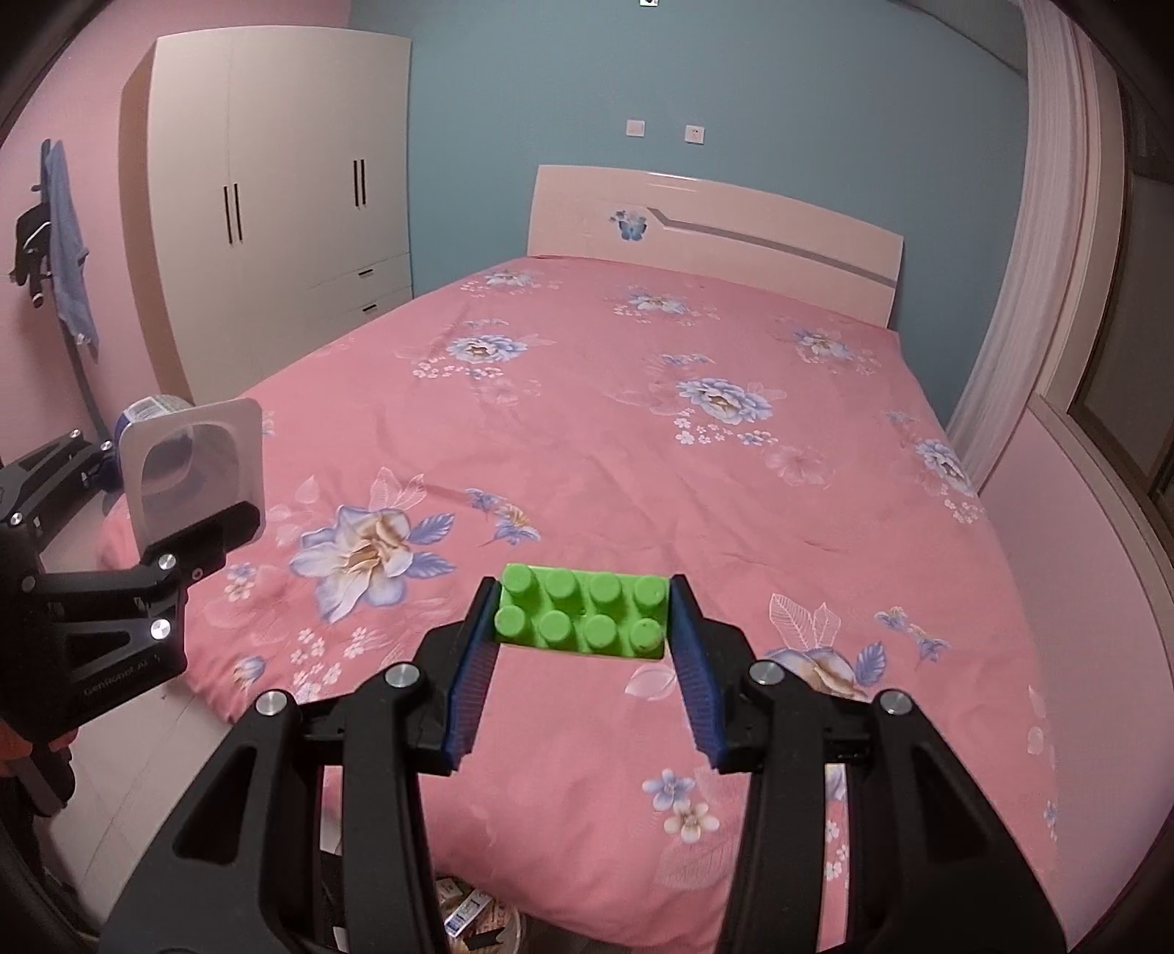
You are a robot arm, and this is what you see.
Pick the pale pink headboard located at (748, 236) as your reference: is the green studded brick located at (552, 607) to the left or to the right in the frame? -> left
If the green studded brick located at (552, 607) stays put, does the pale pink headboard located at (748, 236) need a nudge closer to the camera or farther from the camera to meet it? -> closer
